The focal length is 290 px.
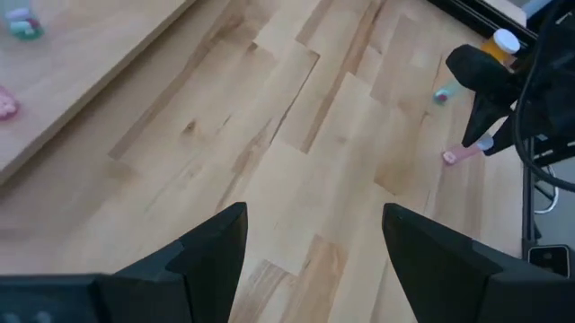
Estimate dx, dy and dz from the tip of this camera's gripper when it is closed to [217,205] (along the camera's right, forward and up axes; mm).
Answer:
(-83, 185, -22)

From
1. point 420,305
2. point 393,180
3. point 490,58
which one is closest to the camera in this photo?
point 420,305

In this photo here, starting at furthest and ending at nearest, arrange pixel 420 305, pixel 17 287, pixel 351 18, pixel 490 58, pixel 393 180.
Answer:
1. pixel 351 18
2. pixel 393 180
3. pixel 490 58
4. pixel 420 305
5. pixel 17 287

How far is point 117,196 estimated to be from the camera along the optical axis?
0.27 meters

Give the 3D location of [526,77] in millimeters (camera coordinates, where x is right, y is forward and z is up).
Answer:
(237, 288, 88)

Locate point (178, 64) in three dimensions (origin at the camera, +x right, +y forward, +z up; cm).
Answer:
(-13.1, 34.1, 11.9)

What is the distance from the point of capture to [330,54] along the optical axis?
1.386 ft

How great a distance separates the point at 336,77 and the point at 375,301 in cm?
28.7

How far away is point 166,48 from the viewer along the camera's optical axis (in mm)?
343

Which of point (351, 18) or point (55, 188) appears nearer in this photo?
point (55, 188)

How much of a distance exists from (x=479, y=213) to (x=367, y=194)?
0.17 m

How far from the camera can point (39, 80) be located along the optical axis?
24.2 cm

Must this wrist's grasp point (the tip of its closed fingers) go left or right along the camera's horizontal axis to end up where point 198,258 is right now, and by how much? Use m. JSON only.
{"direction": "left", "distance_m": 0.031}

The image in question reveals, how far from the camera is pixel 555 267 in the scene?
346 mm

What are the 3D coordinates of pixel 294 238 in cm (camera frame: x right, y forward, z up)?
(0.5, 30.5, -7.7)

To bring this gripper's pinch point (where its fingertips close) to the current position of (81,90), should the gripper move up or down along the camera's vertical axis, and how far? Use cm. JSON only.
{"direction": "up", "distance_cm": 8.4}

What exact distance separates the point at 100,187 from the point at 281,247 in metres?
0.18

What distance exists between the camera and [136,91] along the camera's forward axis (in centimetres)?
31.3

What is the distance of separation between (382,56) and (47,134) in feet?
1.42

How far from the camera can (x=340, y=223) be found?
326mm

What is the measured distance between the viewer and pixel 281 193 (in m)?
0.32

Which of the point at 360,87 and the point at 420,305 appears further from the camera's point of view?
the point at 360,87

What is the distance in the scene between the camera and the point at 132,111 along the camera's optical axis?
303mm

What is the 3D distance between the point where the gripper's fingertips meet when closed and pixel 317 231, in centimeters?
21.3

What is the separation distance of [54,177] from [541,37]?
0.48 m

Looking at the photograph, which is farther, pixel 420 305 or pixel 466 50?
pixel 466 50

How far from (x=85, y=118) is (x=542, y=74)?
1.477 feet
